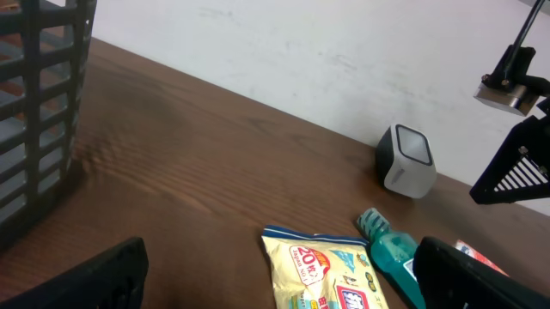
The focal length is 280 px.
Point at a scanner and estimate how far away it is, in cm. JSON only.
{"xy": [406, 159], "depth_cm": 48.1}
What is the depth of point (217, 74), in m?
0.586
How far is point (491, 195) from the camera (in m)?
0.257
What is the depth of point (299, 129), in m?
0.568
